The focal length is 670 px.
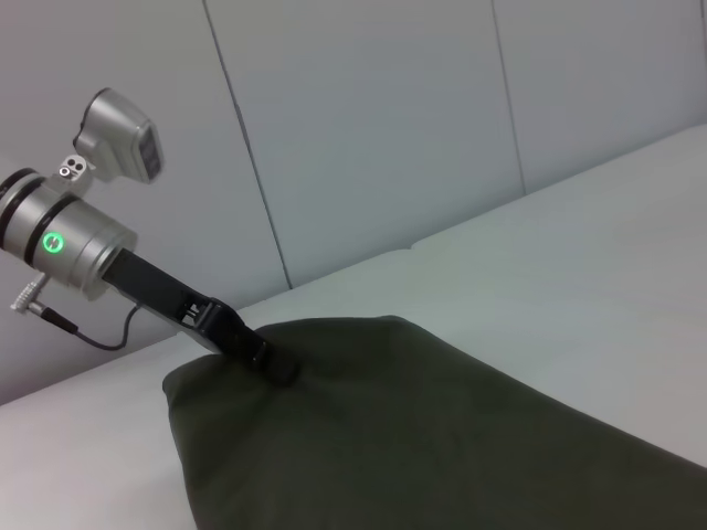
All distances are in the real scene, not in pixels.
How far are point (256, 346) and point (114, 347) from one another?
1.002ft

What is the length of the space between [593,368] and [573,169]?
61.2 cm

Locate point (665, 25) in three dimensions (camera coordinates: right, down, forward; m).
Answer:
(0.467, -0.370, 1.034)

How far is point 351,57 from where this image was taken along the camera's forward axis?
0.832m

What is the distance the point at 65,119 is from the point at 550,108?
25.59 inches

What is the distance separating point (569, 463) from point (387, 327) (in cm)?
24.0

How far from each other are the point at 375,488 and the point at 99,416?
0.329m

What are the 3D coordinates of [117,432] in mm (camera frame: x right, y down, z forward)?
(-207, 141, 577)

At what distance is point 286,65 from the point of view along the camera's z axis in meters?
0.799

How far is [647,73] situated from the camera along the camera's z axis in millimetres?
1040

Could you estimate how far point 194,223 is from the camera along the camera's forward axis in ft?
2.591

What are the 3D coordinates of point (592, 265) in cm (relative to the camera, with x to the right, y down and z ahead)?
(22.7, -0.2, 65.7)

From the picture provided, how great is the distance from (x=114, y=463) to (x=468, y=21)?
692 mm

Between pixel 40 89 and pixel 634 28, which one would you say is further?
pixel 634 28

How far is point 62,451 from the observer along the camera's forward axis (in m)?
0.571

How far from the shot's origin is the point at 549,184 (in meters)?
1.006

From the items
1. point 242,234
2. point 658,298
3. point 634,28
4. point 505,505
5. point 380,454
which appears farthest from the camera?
point 634,28

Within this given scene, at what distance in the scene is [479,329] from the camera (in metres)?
0.585

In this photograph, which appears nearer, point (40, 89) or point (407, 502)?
point (407, 502)

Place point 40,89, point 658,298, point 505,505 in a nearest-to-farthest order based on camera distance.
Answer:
point 505,505, point 658,298, point 40,89

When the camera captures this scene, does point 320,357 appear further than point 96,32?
No

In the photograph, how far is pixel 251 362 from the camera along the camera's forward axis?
21.38 inches

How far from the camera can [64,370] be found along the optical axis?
2.496 ft
